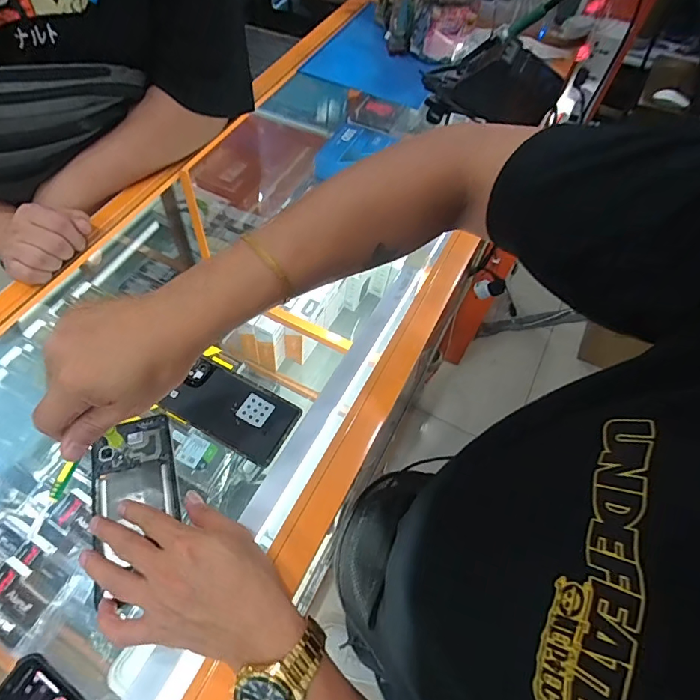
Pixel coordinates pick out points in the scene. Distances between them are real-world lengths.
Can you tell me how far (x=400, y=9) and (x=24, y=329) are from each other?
2.780ft

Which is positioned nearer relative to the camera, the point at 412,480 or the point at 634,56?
the point at 412,480

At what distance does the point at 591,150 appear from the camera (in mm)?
285

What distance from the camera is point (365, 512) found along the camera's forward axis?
0.648m

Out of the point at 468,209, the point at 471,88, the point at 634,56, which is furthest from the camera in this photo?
the point at 634,56

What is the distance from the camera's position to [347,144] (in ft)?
3.112

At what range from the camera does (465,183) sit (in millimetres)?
320

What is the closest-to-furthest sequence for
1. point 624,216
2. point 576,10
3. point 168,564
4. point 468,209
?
point 624,216, point 168,564, point 468,209, point 576,10

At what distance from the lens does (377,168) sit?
329 millimetres

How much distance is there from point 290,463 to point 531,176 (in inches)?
11.68

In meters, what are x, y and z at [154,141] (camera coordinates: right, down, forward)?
(-0.270, -0.284, 0.583)

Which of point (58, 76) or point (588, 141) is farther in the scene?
point (58, 76)

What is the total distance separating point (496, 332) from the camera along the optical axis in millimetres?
1859

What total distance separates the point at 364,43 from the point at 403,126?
0.761 feet

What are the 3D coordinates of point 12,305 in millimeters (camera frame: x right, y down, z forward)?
(-401, -53, 481)

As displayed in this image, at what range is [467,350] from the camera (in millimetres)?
1809

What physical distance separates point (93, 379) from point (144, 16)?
0.494 meters

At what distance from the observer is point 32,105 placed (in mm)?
479

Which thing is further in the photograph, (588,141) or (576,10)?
(576,10)

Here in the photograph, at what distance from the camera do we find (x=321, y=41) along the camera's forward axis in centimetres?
86.1

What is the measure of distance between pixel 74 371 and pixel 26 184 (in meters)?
0.426

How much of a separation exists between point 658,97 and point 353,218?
201.4 cm

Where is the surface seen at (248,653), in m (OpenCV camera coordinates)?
(-0.069, 0.201, 0.282)
